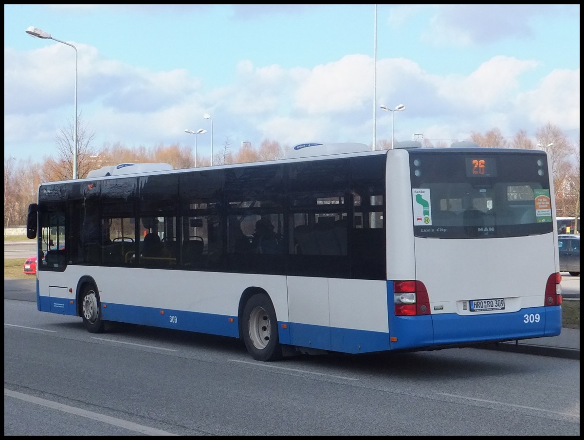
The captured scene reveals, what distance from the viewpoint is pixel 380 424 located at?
730 cm

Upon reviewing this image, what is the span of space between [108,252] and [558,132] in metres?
68.3

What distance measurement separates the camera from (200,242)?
42.2ft

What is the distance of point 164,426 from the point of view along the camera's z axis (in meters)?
7.25

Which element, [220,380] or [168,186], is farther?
[168,186]

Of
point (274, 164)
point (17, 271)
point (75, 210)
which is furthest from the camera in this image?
point (17, 271)

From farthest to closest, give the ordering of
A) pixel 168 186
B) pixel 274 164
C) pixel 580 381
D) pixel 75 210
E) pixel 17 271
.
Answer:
pixel 17 271, pixel 75 210, pixel 168 186, pixel 274 164, pixel 580 381

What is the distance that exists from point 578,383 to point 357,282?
9.33 feet

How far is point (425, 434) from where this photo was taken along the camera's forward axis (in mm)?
6840

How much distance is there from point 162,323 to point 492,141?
6775cm

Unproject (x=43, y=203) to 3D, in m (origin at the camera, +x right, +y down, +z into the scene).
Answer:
(-5.18, -0.34, 17.02)

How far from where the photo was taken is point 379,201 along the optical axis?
9898 millimetres

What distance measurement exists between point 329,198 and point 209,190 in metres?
2.72

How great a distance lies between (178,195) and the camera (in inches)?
526

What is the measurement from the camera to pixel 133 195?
47.5ft

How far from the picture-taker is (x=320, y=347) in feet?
35.3

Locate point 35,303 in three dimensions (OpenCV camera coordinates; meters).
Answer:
(-7.08, 2.30, 22.52)

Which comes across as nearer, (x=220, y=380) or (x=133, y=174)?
(x=220, y=380)

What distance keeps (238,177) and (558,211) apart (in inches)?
2528

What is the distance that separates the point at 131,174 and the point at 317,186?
502cm

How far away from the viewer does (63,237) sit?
16.3 metres

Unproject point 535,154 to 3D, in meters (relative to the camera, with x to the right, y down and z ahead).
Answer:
(3.13, -0.85, 10.49)

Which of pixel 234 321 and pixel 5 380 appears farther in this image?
pixel 234 321
